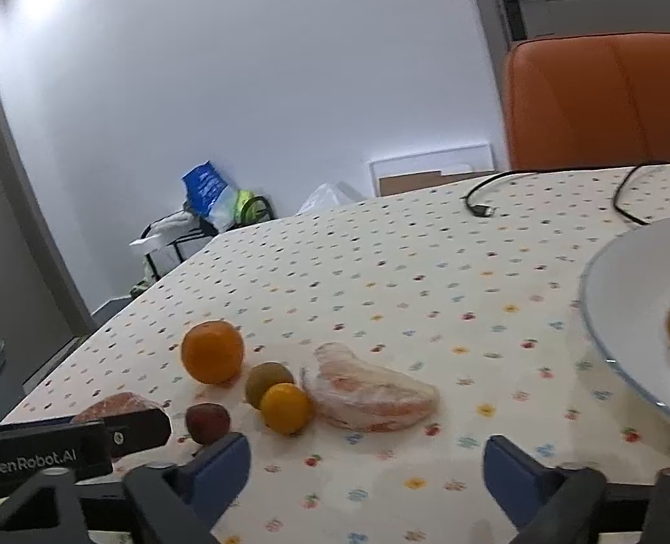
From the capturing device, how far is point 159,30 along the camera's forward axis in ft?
6.05

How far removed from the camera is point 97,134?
7.276ft

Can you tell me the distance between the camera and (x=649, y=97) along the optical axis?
557 millimetres

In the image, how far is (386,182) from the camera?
5.812 feet

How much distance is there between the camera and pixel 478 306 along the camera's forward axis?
28.3 cm

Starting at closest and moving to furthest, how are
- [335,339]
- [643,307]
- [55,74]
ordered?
1. [643,307]
2. [335,339]
3. [55,74]

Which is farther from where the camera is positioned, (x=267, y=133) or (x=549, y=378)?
(x=267, y=133)

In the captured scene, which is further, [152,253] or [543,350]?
[152,253]

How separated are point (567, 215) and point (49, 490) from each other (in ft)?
1.32

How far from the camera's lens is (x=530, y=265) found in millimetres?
312

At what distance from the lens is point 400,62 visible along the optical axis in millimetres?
1607

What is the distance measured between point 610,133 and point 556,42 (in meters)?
0.15

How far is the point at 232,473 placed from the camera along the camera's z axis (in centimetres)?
11.5

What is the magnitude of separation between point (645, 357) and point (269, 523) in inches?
7.15

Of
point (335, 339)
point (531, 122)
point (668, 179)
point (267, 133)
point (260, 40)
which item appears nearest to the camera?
point (335, 339)

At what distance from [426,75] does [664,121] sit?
115.4 cm

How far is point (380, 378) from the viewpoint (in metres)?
0.23

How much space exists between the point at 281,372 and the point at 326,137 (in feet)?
5.53

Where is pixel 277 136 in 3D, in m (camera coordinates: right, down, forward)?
(-0.235, -0.555, 1.897)

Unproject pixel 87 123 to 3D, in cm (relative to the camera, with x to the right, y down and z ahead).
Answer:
(-129.4, -80.6, 220.7)

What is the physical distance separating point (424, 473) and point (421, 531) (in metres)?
0.03

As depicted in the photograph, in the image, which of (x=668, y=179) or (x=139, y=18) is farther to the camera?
(x=139, y=18)

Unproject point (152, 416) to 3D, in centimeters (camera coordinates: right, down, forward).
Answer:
(-8.0, 6.0, 19.1)
